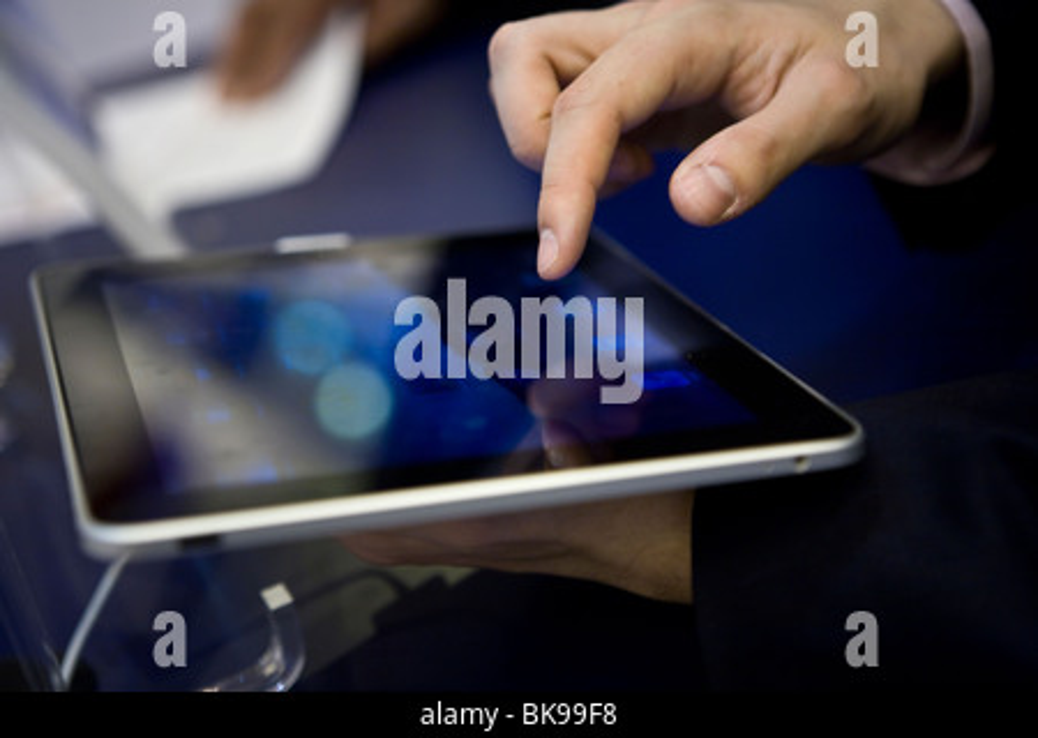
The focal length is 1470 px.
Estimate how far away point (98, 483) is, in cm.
33.1
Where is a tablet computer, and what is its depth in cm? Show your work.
Position in the image: (400, 390)
Edges: (54, 390), (850, 418)
Span in the image = √((850 - 54)² + (418 - 390)²) = 796 px
Real span ≈ 20.0 cm
Depth = focal length · real span / span in the image = 1470 · 20.0 / 796 = 36.9 cm
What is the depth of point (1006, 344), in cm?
47.5
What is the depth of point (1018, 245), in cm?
52.7
